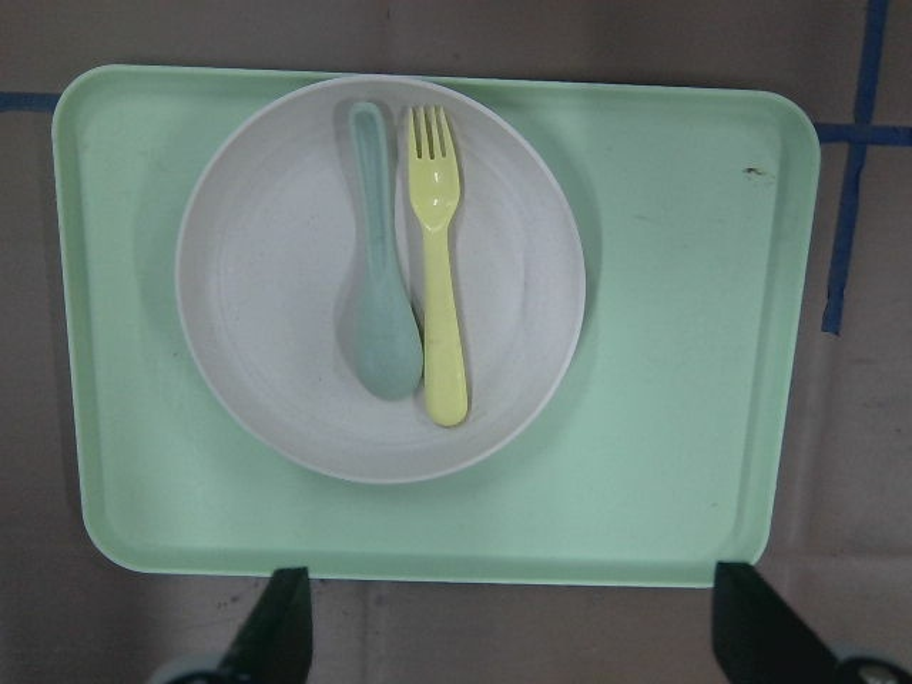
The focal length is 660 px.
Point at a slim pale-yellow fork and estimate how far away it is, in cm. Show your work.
Location: (435, 191)
Opposite edges: (431, 106), (443, 425)
Apparent size = sqrt((443 - 431)**2 + (425 - 106)**2) = 319 px
Real size ~ 16.0 cm
Depth = focal length * real size / apparent size = 660 * 16.0 / 319 = 33.1 cm
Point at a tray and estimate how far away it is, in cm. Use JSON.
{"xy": [637, 480], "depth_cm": 36.8}
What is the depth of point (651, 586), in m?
0.374
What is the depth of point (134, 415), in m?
0.357
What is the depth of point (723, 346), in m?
0.354
